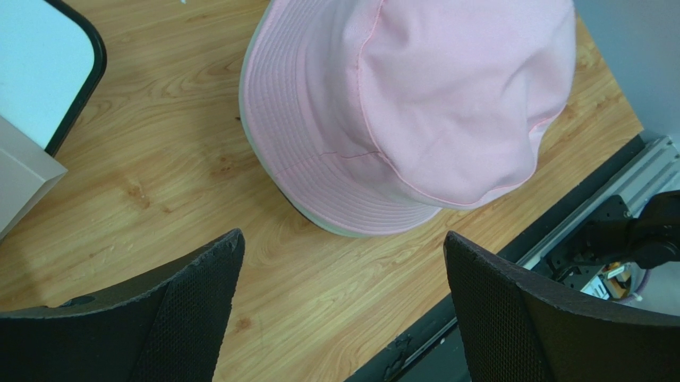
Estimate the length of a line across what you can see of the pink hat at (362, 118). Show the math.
True size ≈ 22.0 cm
Opposite edges: (241, 118), (555, 118)
Apparent size = 555 - 241 = 314 px
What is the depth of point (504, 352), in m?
0.093
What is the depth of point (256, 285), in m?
0.370
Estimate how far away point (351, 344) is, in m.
0.392
